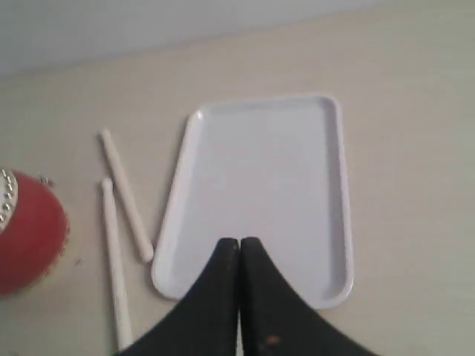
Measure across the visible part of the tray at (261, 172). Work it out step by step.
Physical size ~ 20.7 cm
Edges: (171, 191), (348, 203)
Apparent size = sqrt((348 - 171)**2 + (203 - 191)**2) = 177 px
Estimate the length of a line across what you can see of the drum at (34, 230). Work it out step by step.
Physical size ~ 11.4 cm
Edges: (34, 178), (34, 281)
Apparent size = 281 - 178 = 103 px
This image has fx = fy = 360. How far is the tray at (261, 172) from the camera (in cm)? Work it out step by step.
Depth = focal length * physical size / apparent size = 360 * 20.7 / 177 = 42.1 cm
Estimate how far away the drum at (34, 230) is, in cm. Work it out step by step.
Depth = focal length * physical size / apparent size = 360 * 11.4 / 103 = 39.8 cm
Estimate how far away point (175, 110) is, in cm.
55.0
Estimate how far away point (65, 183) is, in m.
0.516
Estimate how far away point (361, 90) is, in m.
0.470
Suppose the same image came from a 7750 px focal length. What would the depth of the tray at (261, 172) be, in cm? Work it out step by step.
Depth = focal length * physical size / apparent size = 7750 * 20.7 / 177 = 906.4 cm
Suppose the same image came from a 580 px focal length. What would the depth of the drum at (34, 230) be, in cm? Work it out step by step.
Depth = focal length * physical size / apparent size = 580 * 11.4 / 103 = 64.2 cm
